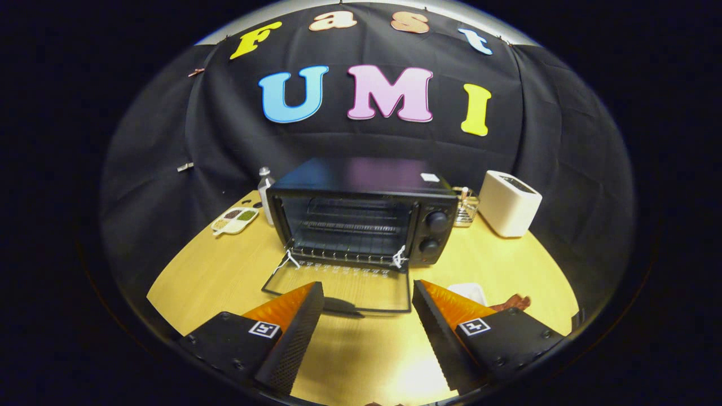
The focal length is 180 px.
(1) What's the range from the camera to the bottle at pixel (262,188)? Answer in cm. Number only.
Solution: 44.7
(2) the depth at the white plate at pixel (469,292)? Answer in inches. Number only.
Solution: 10.0
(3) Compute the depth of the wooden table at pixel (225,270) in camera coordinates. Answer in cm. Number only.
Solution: 33.8
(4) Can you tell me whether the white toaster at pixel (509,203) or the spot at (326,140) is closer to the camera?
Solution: white toaster at pixel (509,203)
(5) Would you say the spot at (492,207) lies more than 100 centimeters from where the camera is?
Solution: No
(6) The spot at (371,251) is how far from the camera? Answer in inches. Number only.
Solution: 14.3
